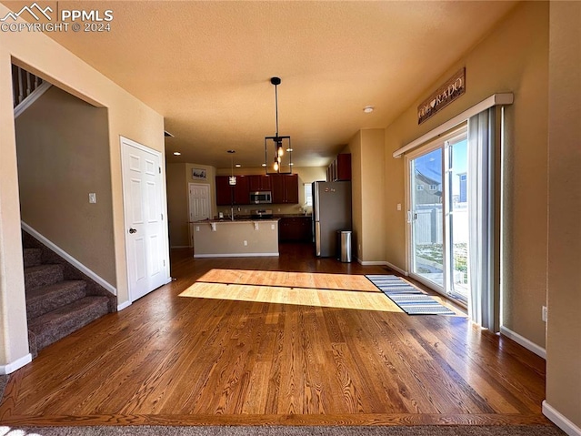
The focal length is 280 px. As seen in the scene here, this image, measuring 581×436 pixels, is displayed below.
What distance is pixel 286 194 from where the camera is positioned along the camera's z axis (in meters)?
9.83

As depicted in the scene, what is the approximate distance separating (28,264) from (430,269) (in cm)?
502

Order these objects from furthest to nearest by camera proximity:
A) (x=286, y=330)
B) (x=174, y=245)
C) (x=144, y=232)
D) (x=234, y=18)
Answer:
(x=174, y=245) > (x=144, y=232) > (x=286, y=330) > (x=234, y=18)

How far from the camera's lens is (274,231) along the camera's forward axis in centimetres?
725

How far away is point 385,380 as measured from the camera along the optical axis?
185cm

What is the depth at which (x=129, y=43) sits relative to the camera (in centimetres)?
252

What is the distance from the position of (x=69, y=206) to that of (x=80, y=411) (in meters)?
2.44

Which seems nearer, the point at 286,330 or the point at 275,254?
the point at 286,330

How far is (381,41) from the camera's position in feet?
8.49

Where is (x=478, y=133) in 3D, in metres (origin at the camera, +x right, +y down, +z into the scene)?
(1.67, -0.75, 2.49)

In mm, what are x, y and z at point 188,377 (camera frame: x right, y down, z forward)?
(-698, 1092, 1927)

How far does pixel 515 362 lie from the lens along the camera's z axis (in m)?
1.99

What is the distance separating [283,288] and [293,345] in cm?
178

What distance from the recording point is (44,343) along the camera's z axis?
2.40 meters

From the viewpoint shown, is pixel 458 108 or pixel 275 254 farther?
pixel 275 254

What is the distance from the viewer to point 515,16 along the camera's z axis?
2.21m

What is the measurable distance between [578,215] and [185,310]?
3391 mm

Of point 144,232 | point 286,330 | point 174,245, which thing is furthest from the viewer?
point 174,245

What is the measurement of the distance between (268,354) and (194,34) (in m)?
2.74

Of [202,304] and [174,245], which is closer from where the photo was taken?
[202,304]

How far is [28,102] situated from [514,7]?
4876mm

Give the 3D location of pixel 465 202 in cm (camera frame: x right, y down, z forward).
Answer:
(197, -17, 318)

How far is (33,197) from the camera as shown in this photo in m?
3.23
